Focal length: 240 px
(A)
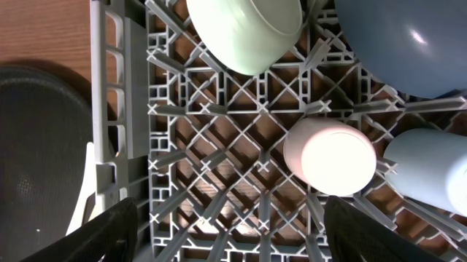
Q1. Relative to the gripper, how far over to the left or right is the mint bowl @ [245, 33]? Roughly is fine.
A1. 10 mm right

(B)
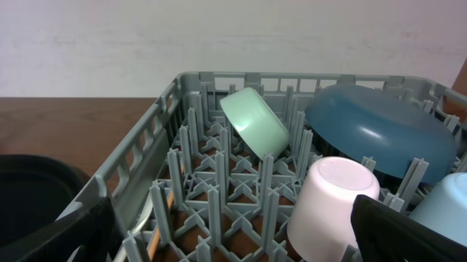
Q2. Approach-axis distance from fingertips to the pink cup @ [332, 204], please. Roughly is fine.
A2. 78 mm

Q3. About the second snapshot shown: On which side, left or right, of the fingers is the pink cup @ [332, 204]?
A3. right

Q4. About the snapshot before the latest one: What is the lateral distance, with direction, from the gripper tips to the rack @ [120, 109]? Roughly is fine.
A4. 127 mm left

